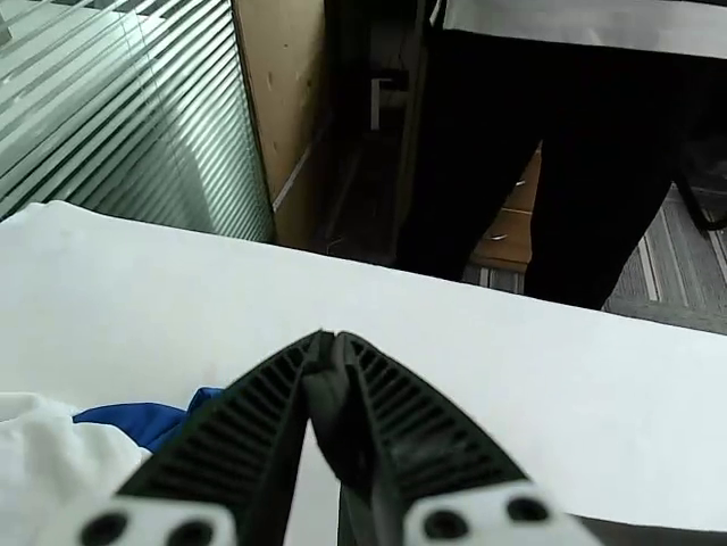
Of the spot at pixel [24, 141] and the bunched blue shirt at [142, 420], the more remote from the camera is the spot at pixel [24, 141].
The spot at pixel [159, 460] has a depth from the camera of 3.4 inches.
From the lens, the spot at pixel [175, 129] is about 38.9 inches away.
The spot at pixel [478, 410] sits 17.3 inches from the camera.
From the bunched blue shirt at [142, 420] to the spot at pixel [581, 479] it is 13.6 inches.
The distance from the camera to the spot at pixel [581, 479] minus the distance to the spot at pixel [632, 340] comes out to -3.7 inches.
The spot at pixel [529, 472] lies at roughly 16.0 inches from the camera.
